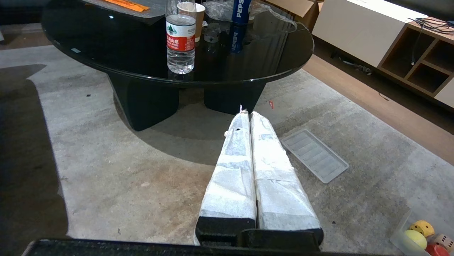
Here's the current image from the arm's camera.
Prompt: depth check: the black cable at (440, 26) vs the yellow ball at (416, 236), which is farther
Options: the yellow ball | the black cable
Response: the black cable

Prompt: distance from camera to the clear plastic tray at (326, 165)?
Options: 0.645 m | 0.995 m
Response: 0.995 m

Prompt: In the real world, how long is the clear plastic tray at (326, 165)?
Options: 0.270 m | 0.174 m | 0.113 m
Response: 0.270 m

